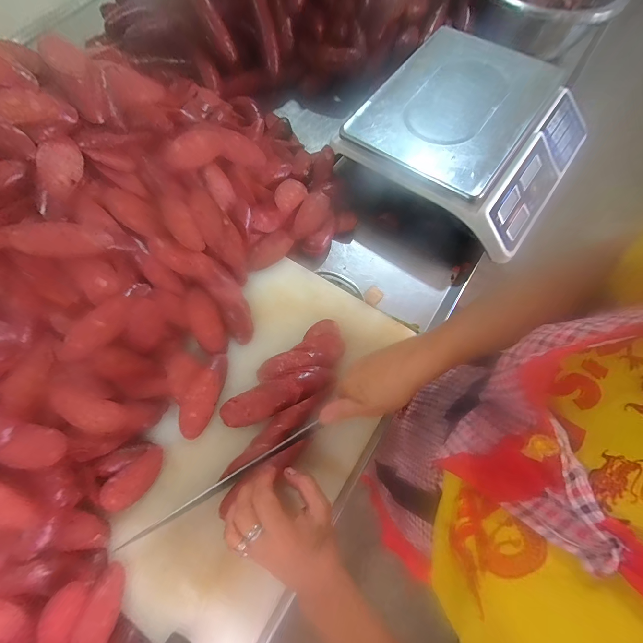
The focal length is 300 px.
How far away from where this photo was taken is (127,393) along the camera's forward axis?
350 mm

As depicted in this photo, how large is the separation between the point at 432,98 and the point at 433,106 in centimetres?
1.8

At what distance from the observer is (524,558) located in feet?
0.535

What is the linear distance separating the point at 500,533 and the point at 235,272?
38.8 cm

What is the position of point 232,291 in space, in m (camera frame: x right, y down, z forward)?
(-0.123, -0.042, 0.417)

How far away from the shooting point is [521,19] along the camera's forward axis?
0.605m

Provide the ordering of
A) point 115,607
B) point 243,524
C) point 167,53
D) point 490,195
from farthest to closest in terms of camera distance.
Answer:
point 167,53 > point 490,195 > point 115,607 > point 243,524

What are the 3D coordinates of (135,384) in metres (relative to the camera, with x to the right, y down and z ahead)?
(-0.223, 0.075, 0.358)

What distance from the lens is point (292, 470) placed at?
1.071 feet

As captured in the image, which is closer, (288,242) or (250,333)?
(250,333)

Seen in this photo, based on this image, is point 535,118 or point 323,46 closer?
point 535,118

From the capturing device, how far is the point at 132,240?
1.214 feet

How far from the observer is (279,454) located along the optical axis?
1.070 ft

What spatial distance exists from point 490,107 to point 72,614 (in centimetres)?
82.0

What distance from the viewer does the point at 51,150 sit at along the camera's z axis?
32.4 centimetres

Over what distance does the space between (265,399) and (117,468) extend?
0.184 meters

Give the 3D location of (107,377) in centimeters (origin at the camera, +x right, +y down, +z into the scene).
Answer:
(-24.3, 6.4, 34.1)

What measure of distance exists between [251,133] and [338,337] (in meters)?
0.322

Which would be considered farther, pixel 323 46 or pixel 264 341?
pixel 323 46

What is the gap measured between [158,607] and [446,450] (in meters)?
0.344

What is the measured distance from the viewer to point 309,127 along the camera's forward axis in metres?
0.601

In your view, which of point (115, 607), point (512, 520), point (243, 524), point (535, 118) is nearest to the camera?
point (512, 520)

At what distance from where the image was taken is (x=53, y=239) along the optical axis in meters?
0.312
